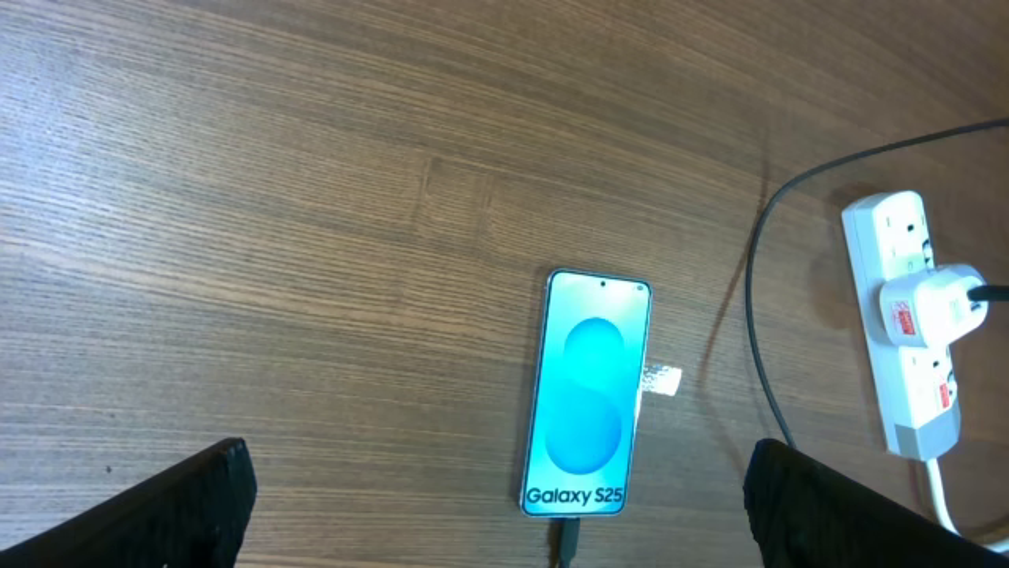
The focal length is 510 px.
Input: If the socket is the target, which direction of camera turn would worsen the aim, left or right?
Output: left
Input: Relative to the socket, is steering to the left a move toward or away from it?
Output: away from
